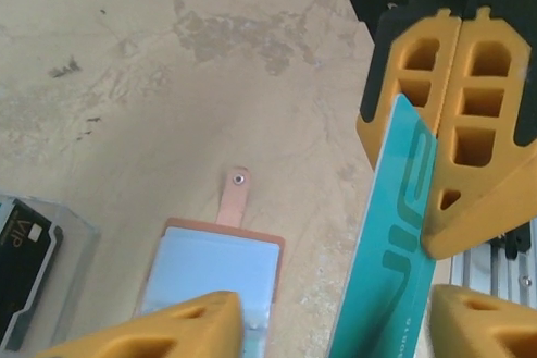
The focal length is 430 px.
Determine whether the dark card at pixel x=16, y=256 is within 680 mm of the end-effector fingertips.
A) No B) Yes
B
